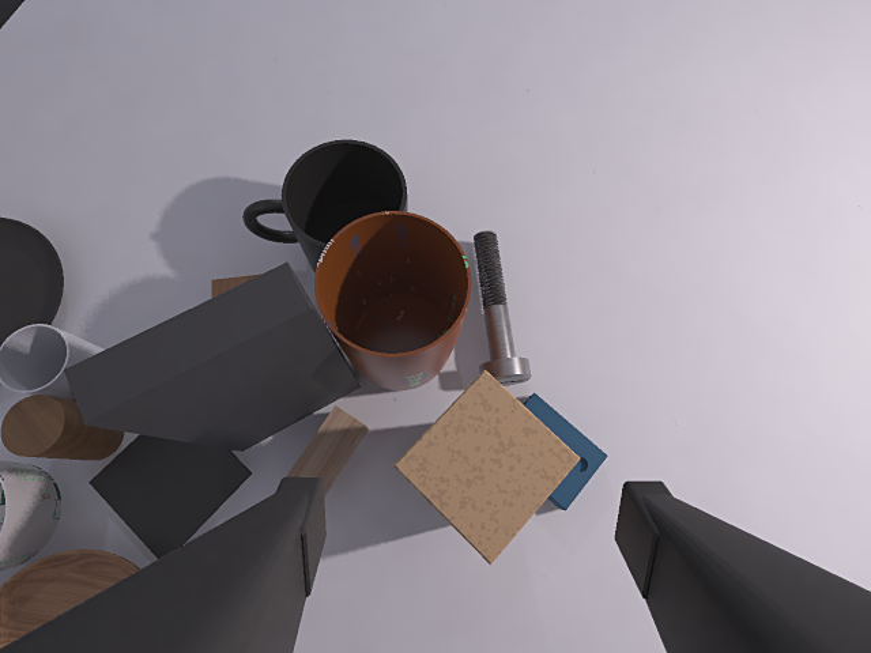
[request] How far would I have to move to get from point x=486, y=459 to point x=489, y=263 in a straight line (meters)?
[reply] 0.227
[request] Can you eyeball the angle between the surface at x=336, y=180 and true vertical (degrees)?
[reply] 0
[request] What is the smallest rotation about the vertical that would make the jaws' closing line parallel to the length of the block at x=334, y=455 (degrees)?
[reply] 58
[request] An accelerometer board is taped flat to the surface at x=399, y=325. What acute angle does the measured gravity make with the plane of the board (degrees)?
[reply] 90
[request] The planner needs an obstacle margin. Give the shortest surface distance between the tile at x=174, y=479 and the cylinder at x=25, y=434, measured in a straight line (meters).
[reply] 0.006
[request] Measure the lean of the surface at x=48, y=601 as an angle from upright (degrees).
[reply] 90
